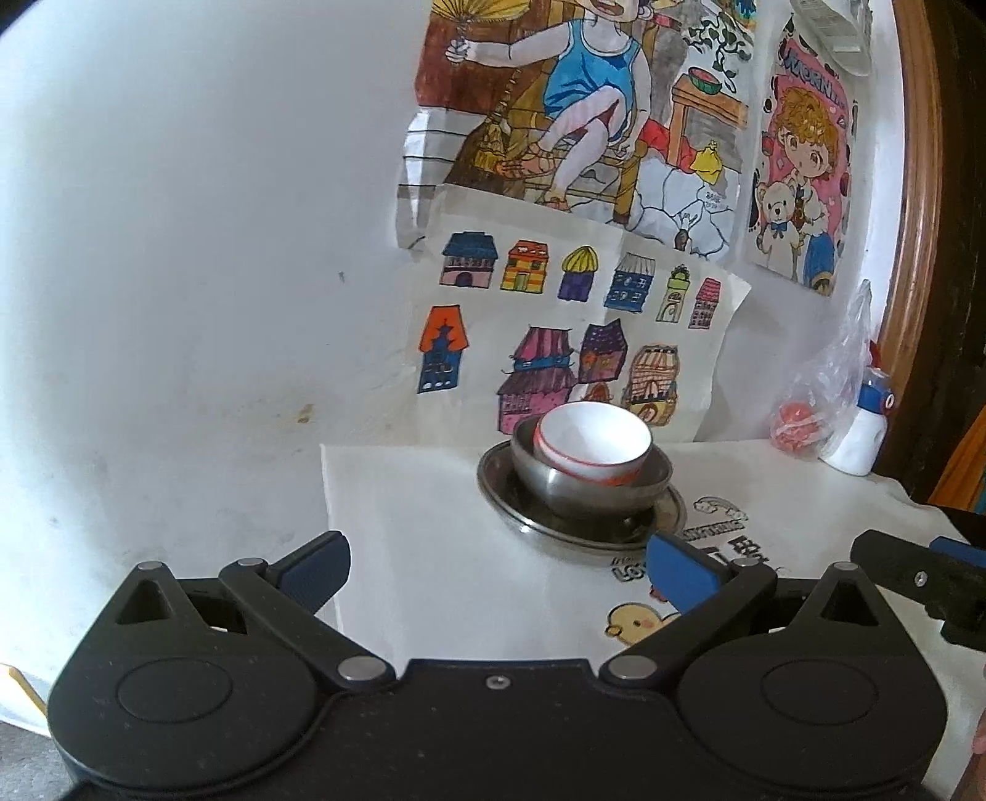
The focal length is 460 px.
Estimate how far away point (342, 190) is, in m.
0.322
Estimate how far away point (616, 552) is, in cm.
28.3
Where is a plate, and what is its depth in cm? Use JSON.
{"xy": [580, 532], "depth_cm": 30.5}
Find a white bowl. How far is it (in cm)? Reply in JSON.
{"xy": [595, 445], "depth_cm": 35.2}
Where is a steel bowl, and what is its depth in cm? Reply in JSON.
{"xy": [586, 487], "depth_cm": 30.5}
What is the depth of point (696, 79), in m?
0.366
